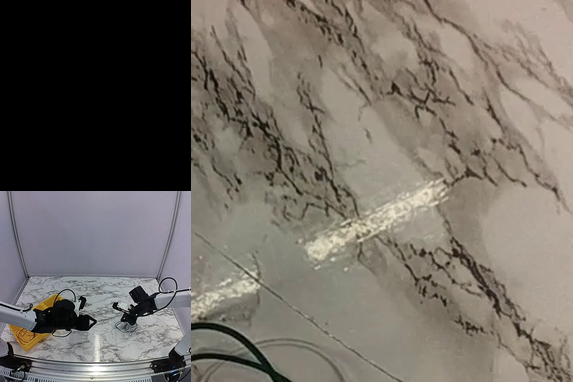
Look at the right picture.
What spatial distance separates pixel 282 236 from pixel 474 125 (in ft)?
0.28

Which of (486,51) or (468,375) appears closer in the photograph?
(468,375)

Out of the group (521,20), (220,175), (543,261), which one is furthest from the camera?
(521,20)

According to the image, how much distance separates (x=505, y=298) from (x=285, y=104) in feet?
0.35

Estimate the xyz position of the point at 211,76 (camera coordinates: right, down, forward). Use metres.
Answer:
(-0.061, -0.043, 0.141)

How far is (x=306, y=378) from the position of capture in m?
0.13

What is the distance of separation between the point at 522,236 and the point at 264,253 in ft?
0.31

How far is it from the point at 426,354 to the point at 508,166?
0.252 ft

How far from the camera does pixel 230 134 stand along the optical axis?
0.14m

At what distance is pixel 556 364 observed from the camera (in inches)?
5.94

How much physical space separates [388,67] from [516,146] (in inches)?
2.31

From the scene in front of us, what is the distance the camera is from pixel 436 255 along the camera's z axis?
14.7 centimetres

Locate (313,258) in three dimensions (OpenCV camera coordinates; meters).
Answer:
(-0.023, 0.022, 0.137)

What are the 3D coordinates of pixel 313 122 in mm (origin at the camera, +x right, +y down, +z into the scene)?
(-24, -24, 146)

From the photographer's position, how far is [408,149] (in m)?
0.15

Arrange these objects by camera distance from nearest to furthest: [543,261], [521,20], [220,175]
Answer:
[220,175] < [543,261] < [521,20]

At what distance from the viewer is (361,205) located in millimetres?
144

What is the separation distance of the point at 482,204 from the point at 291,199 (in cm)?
7.0

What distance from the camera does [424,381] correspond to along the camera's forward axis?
0.14 metres

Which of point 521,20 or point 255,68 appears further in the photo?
point 521,20

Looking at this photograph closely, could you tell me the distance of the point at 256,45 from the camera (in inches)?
5.80

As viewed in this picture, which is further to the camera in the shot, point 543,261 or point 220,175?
point 543,261

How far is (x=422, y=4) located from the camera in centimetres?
16.7
